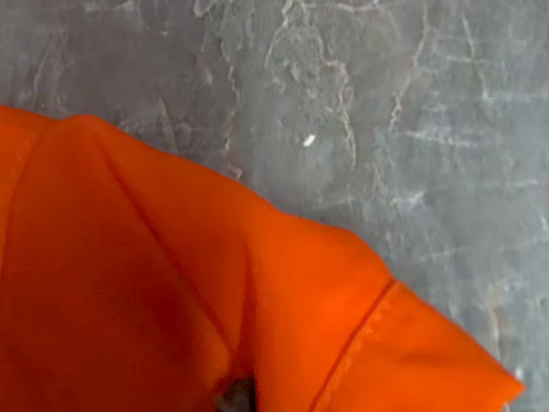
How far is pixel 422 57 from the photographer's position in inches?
3.98

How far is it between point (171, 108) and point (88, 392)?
56mm

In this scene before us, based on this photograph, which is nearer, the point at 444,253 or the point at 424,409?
the point at 424,409

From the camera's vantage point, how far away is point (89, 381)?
10.9 centimetres

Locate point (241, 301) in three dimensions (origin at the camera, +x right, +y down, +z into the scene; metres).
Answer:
(-0.006, 0.015, 0.096)

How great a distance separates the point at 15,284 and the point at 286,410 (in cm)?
6.7

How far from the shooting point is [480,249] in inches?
3.88

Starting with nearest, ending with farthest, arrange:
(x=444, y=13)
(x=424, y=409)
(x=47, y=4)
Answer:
(x=424, y=409), (x=444, y=13), (x=47, y=4)

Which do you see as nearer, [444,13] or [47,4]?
[444,13]

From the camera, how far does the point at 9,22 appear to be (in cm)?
12.9

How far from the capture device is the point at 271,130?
0.110 meters

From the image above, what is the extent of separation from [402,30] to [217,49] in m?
0.042

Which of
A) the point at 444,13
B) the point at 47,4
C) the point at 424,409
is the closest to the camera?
the point at 424,409

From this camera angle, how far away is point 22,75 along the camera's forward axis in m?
0.128

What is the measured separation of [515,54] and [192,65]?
71 millimetres

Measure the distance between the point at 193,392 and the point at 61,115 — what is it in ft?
0.223

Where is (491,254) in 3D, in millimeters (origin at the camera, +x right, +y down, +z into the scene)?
(43, 9, 98)

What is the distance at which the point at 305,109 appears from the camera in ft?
0.355

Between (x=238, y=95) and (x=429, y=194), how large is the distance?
0.046m

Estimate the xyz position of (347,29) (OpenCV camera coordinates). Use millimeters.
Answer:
(16, -36, 106)

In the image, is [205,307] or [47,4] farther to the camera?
[47,4]

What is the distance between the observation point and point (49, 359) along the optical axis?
11.2 cm

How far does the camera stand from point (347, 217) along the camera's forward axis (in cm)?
10.6
